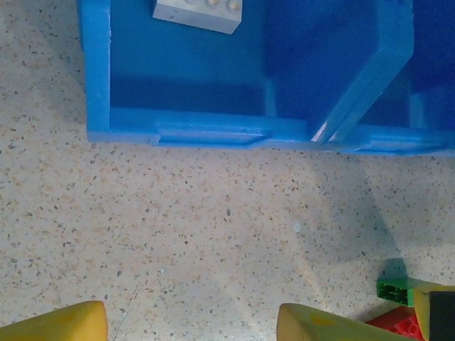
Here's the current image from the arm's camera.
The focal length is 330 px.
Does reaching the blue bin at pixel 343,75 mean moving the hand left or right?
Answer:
right
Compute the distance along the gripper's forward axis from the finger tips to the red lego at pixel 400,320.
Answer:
13.8 cm
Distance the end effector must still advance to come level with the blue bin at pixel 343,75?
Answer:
13.5 cm
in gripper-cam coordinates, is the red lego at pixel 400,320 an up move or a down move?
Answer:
down
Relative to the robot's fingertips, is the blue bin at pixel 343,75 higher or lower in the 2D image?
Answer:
higher
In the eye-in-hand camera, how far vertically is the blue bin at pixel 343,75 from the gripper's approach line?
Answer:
up: 5.2 cm
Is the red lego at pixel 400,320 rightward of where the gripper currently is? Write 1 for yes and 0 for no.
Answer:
1
